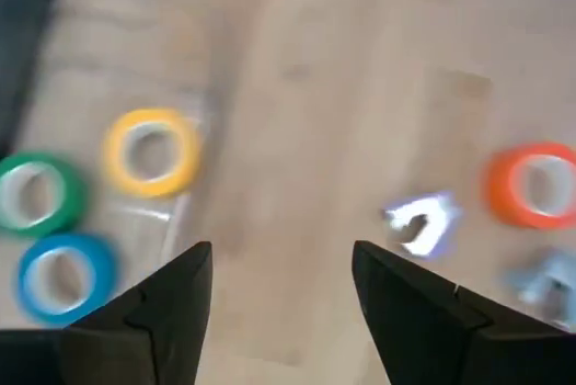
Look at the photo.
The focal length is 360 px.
Under 30 cm from my fingertips to the blue roll at 83,247? Answer yes or no.
yes
Under 10 cm from my fingertips to the green tape roll at 22,166? Answer yes or no.
no
Under 40 cm from my fingertips to the yellow roll at 149,120? Answer yes or no.
yes
Under 20 cm from my fingertips to the orange tape at 550,156? Answer yes or no.
no
